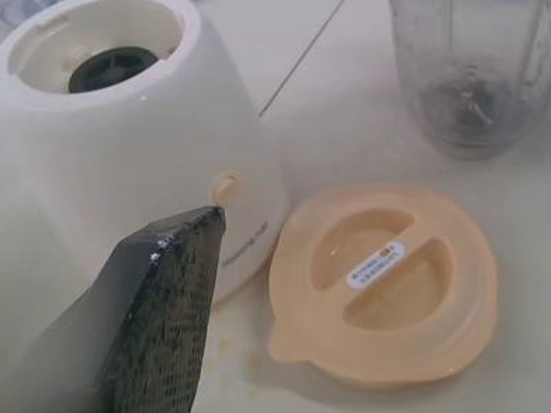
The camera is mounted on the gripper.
how far is it pixel (533, 17) to pixel (62, 62)
[cm] Format: JSON -> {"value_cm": 23.5}
Work out how far pixel (256, 259) is from the camera's viewpoint. [cm] Format: JSON -> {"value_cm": 32.9}
Could you estimate how far pixel (138, 312) is from the camera (cm)? Format: JSON -> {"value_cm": 6.4}
